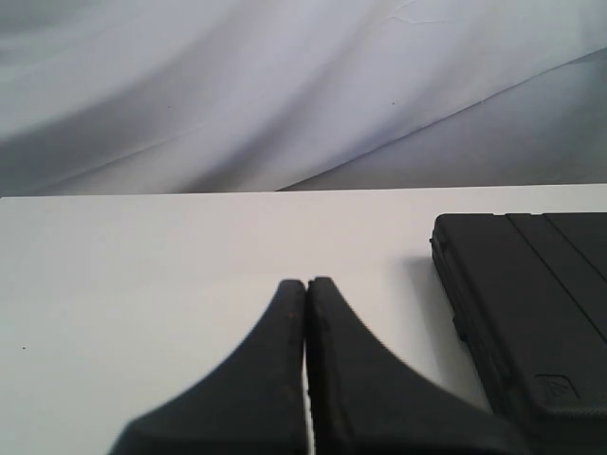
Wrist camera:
(1) How far away from the viewer does point (x=47, y=349) sit in mm? Reply in plain English.
Solution: The camera is 416 millimeters from point (x=47, y=349).
(2) Say which is more distant from the camera: point (x=523, y=223) or point (x=425, y=174). Reply in plain English.
Solution: The farther one is point (x=425, y=174).
(3) the depth at point (x=400, y=225) in mm? Reply in plain English.
Solution: I'd say 599 millimeters.
(4) Is it point (x=183, y=94) or point (x=590, y=336) that's closer to the camera? Reply in plain English.
Solution: Point (x=590, y=336) is nearer.
(5) What distance separates point (x=211, y=184) from the camera in mm? Reply in plain English.
Solution: 989 millimeters.
(6) Between point (x=47, y=349) and point (x=183, y=94), what's the distance in mm? Reply in plain English.
Solution: They're about 606 millimeters apart.
